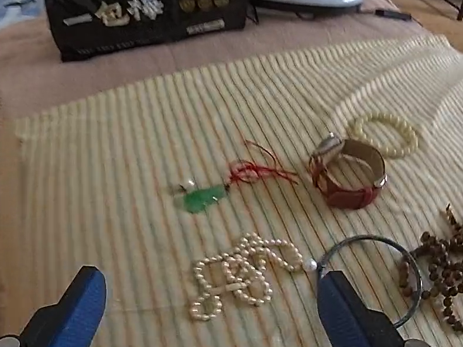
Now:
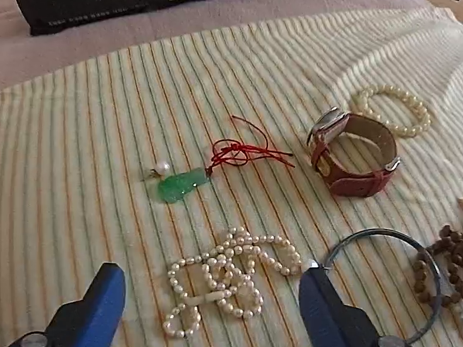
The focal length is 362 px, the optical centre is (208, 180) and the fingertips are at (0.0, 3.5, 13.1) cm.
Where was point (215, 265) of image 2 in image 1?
[233, 262]
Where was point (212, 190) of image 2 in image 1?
[229, 202]
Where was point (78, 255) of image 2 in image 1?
[118, 255]
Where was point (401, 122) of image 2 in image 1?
[392, 145]
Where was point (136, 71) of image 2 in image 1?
[161, 100]
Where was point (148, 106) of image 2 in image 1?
[173, 131]
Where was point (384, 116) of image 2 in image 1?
[377, 140]
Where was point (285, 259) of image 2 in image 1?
[289, 258]
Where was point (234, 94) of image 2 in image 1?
[247, 121]
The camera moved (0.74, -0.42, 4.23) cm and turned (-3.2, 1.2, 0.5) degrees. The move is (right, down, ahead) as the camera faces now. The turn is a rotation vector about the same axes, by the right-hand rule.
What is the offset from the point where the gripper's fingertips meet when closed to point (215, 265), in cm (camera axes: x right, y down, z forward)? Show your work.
Same point in image 1: (233, 262)
Lens distortion: small
Without the rotation = (233, 262) rotated by (3.2, -1.2, -0.5) degrees = (226, 241)
Parallax in y = 241 − 265 = -24 px
Pixels from centre = 241 − 180 = 61 px
Depth = (focal length × move down − pixels from centre × move ahead) / parallax = (362 × (-0.42) − 61 × 4.23) / (-24) = (-152.04 − 258.03) / (-24) = -410.07 / (-24) = 17.1 cm
Right of the camera = (x − centre x) × depth / focal length = (215 − 208) × 17.1 / 362 = 0.3 cm
Down from the camera = (y − centre y) × depth / focal length = (265 − 180) × 17.1 / 362 = 4.0 cm
Offset = (right, down, depth) − fingertips = (0.3, 4.0, 17.1) − (0.0, 3.5, 13.1) = (0.3, 0.5, 4.0) cm
If I closed now, would that point be between the fingertips? no
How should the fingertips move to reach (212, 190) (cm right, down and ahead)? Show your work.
Same point in image 1: (229, 202)
Lens distortion: small
Without the rotation = (229, 202) rotated by (3.2, -1.2, -0.5) degrees = (221, 182)
Parallax in x = 221 − 212 = 9 px, too small to triangulate
Depth by eye ≈ 20.7 cm
Right of the camera = (x − centre x) × depth / focal length = (212 − 208) × 20.7 / 362 = 0.2 cm
Down from the camera = (y − centre y) × depth / focal length = (190 − 180) × 20.7 / 362 = 0.6 cm
Offset = (right, down, depth) − fingertips = (0.2, 0.6, 20.7) − (0.0, 3.5, 13.1) = (0.2, -2.9, 7.6) cm
If I closed now, would that point be between the fingertips? no
